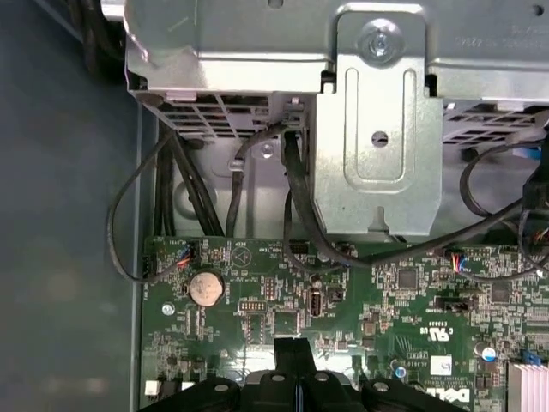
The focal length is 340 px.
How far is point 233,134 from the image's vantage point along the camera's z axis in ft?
0.67

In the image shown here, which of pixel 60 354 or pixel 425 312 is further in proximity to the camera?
pixel 425 312

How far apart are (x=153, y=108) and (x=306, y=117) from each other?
0.228 ft

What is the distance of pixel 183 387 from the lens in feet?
0.64

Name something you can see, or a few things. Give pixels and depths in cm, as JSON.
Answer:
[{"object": "motherboard", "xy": [403, 292], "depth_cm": 20.8}]

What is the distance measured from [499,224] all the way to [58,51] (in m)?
0.26

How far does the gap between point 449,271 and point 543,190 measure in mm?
73

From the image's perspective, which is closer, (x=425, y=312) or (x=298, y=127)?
(x=298, y=127)

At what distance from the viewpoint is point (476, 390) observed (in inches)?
8.17

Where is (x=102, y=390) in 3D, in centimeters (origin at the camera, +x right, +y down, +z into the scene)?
(-8.5, 9.0, 16.8)

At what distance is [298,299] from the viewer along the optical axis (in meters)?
0.21

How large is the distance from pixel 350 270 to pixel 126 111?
0.16 metres

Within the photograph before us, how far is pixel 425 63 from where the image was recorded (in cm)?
12.9

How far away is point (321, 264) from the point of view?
0.684 ft

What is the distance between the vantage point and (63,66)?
0.13 metres

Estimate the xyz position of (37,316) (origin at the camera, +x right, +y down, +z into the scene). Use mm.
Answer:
(-84, 38, 120)

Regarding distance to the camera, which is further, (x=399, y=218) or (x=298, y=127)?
(x=298, y=127)

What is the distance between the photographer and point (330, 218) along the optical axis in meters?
0.13
